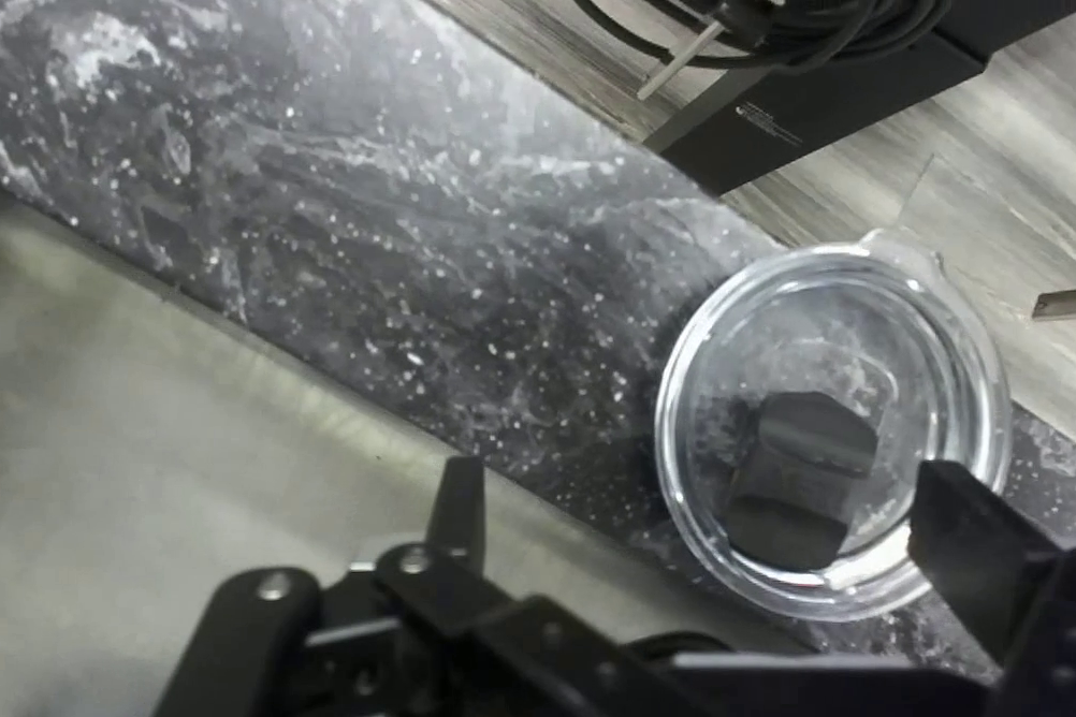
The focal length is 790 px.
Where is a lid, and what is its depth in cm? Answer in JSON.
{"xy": [841, 320], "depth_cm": 19.7}
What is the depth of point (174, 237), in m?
0.168
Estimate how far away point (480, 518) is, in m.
0.133
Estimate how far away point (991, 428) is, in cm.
19.0
